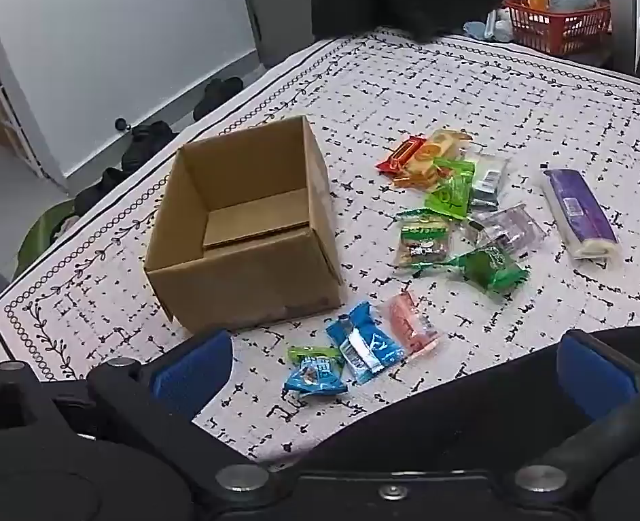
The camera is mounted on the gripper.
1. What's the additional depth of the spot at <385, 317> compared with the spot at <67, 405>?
0.357 metres
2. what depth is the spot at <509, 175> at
0.532 metres
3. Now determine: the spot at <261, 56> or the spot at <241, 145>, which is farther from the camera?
The spot at <261, 56>
